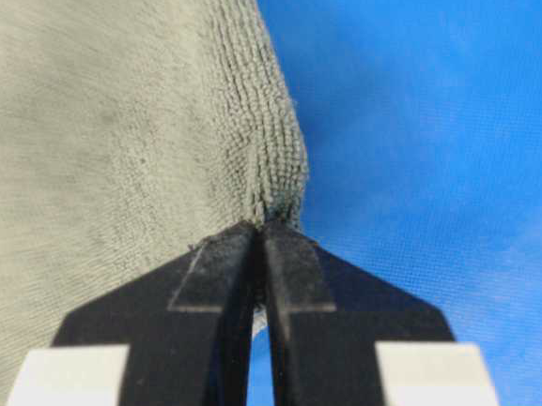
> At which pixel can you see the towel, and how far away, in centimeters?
(x=111, y=122), 22 cm
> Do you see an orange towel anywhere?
No.
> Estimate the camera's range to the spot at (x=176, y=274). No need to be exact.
About 12 cm.
